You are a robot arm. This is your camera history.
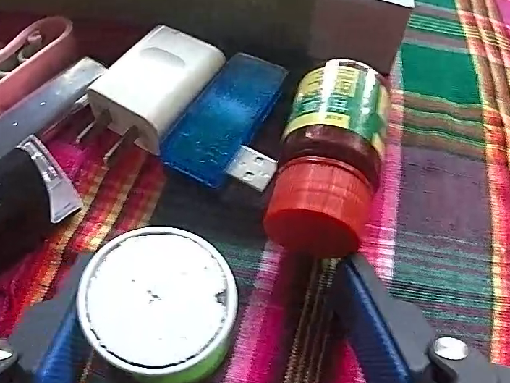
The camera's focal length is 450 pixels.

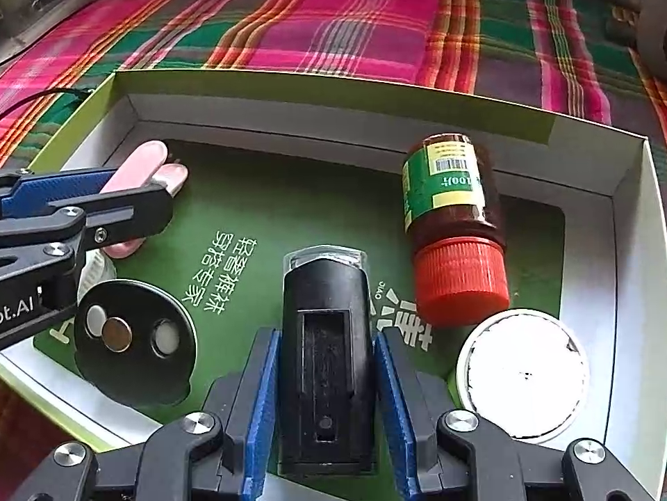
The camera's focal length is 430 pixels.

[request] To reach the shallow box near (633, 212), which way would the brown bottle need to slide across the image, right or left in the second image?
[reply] Right.
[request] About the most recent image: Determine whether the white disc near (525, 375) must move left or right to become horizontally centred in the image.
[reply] Left.
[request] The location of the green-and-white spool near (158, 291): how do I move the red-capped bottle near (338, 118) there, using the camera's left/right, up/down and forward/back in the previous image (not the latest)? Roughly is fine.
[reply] 2in to the left, 2in down, 1in back.
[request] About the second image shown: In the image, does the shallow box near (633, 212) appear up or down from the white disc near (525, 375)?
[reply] Up.
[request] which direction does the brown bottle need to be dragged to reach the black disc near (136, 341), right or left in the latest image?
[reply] Left.
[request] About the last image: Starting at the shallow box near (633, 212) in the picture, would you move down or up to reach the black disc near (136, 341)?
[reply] Down.
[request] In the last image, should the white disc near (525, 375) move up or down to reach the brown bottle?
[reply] Up.
